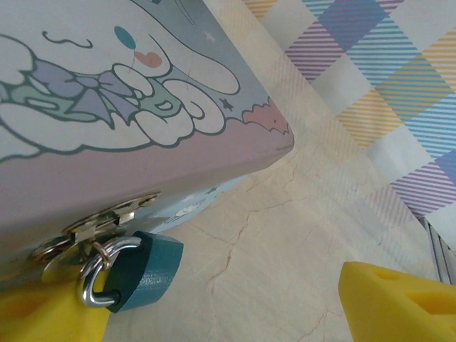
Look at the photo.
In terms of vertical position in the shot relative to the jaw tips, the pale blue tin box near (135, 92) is further up.
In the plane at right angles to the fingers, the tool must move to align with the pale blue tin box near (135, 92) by 0.9 inches left and 2.3 inches up.
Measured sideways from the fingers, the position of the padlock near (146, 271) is 0.9 inches left.
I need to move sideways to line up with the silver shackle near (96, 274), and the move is 1.4 inches left.
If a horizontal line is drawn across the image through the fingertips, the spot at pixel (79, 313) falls below it.
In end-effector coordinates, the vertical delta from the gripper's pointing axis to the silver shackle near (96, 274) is 0.6 inches up.
